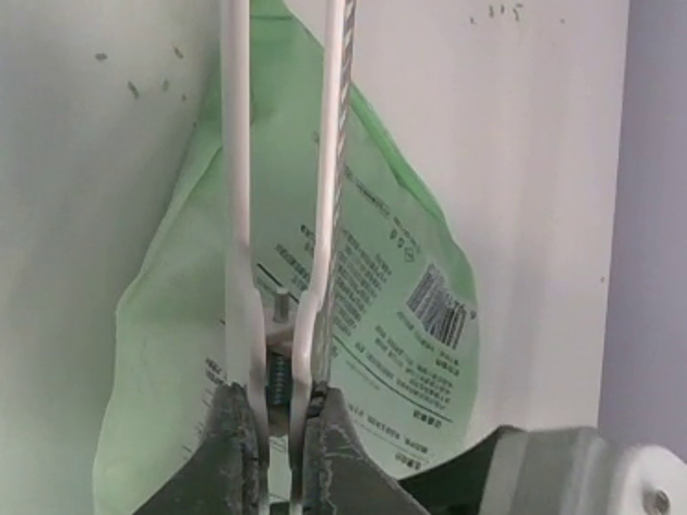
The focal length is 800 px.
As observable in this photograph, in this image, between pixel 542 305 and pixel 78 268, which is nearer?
pixel 78 268

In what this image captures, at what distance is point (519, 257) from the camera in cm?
63.1

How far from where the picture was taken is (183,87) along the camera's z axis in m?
0.323

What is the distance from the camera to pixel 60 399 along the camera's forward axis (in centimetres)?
26.9

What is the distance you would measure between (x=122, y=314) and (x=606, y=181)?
0.654 meters

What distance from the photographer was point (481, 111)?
56.7 cm

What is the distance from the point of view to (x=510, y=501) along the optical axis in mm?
172

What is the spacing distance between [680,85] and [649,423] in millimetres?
369

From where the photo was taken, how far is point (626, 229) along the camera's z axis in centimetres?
89.4

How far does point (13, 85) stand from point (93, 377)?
4.11 inches

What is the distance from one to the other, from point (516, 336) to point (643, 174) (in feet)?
1.202

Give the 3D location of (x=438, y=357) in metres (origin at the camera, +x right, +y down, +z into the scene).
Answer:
(0.051, 0.054, 0.430)

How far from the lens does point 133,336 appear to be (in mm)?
283

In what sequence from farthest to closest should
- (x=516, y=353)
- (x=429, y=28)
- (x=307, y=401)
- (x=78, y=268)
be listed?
(x=516, y=353), (x=429, y=28), (x=78, y=268), (x=307, y=401)

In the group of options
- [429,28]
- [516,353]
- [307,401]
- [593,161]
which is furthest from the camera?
[593,161]

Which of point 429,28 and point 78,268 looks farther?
point 429,28

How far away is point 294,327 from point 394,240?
0.249 metres

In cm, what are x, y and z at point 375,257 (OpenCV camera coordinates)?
(1.4, 0.1, 37.1)

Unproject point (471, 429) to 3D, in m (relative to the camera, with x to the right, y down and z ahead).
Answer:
(0.089, 0.121, 0.557)

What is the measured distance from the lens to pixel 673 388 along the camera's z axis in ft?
2.744

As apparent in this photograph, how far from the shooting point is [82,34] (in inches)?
11.06

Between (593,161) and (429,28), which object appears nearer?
(429,28)

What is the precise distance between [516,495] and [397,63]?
1.117 ft
